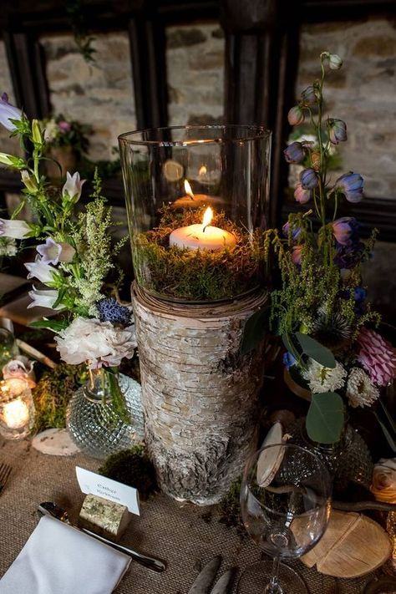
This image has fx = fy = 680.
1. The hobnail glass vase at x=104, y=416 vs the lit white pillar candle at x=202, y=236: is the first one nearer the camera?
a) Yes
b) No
b)
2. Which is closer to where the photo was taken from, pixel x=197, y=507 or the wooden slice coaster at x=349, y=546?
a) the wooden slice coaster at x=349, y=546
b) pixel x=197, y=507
a)
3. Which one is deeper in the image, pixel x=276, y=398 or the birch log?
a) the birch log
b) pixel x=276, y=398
b)
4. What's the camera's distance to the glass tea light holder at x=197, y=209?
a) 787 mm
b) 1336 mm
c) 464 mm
a)
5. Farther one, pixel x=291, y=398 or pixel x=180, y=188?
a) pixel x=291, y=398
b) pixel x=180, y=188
a)
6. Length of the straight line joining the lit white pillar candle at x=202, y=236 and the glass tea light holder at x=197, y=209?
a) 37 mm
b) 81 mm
b)
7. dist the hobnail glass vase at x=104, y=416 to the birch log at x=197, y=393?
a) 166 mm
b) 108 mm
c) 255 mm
a)
